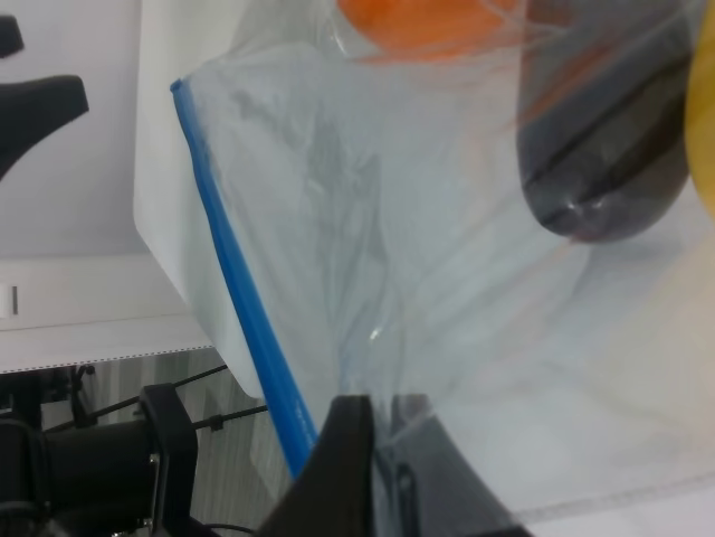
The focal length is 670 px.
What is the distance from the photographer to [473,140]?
1.047 feet

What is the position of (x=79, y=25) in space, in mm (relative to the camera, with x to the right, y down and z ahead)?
(-335, -301, 828)

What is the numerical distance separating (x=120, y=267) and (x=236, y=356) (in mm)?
1044

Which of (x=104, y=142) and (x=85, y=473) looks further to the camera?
(x=104, y=142)

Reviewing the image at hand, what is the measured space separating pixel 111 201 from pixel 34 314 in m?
0.695

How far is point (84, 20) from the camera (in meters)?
0.827

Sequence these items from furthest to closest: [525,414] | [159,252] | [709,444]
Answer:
[159,252] → [525,414] → [709,444]

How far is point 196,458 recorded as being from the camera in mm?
623

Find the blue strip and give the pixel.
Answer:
(241,301)

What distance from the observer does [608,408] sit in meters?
0.259

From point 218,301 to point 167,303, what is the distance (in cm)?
106.5

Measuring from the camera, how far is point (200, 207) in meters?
0.675

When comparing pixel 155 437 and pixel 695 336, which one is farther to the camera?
pixel 155 437

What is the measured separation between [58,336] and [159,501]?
1.088 m

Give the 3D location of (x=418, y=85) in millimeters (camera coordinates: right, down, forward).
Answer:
(33, -97, 353)

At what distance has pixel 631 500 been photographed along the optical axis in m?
0.254

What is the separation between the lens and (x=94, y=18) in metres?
0.830

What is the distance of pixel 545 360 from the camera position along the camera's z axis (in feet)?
0.924
